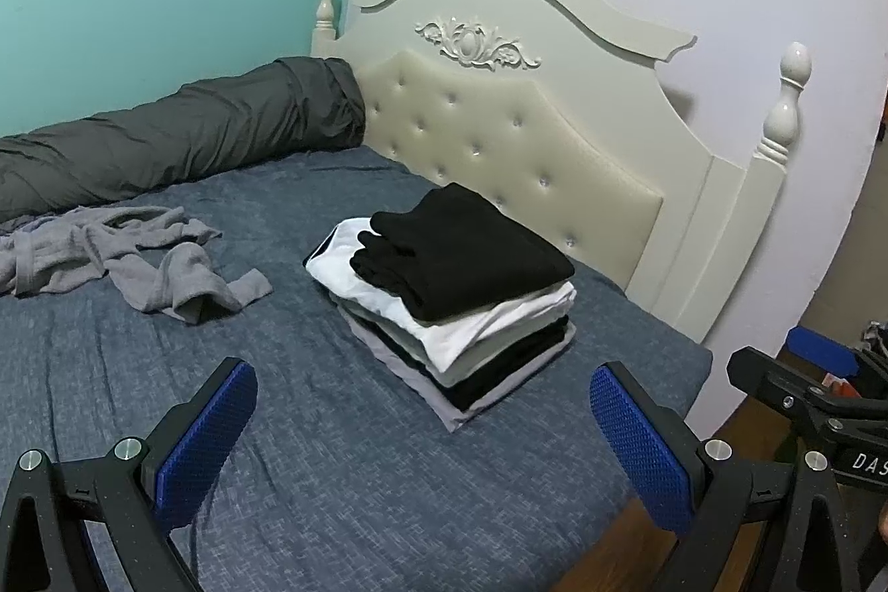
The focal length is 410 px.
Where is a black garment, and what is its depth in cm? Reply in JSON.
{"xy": [452, 256], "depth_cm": 47.9}
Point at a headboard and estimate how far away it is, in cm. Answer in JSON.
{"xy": [499, 76], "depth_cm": 84.6}
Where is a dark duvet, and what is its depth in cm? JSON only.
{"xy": [348, 522], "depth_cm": 35.9}
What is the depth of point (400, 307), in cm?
47.6
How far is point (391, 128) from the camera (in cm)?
114.8
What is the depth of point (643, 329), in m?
0.639
